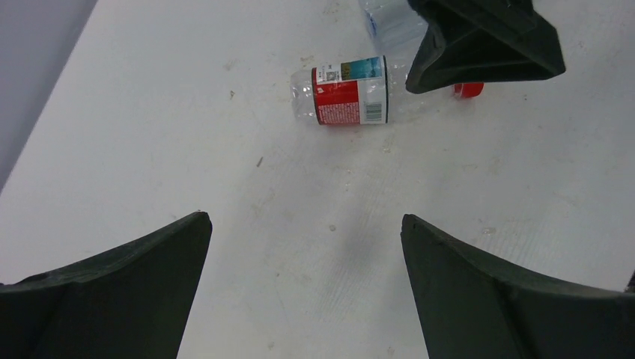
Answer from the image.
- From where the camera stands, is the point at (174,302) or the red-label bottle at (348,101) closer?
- the point at (174,302)
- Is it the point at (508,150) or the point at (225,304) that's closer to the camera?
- the point at (508,150)
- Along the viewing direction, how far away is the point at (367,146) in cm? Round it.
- approximately 33 centimeters
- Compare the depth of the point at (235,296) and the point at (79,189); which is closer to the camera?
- the point at (235,296)
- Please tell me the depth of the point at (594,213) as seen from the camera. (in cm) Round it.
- approximately 27 centimeters
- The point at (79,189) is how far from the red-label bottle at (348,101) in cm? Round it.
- approximately 38 centimeters
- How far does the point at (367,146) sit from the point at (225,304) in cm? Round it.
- approximately 23 centimeters
